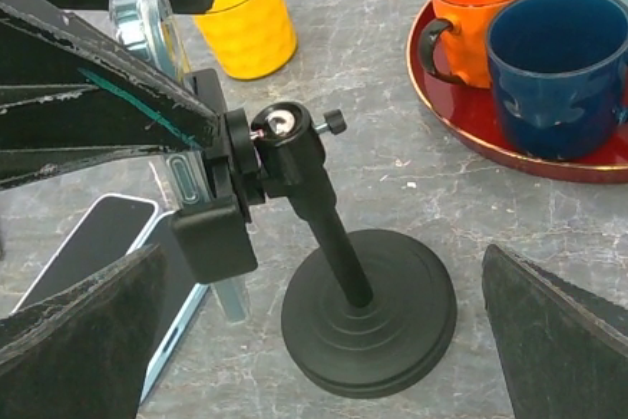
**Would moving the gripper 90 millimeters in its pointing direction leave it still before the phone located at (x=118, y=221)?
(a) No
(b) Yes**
b

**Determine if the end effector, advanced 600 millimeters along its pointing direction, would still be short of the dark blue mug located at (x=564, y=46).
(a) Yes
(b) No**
b

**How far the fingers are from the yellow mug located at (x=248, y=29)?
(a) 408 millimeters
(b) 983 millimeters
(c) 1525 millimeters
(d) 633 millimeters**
a

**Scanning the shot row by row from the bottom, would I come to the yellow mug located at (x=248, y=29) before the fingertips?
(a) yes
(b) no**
b

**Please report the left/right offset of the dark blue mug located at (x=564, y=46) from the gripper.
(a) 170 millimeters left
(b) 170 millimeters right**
b

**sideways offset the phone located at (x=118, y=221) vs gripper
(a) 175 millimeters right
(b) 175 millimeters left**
b

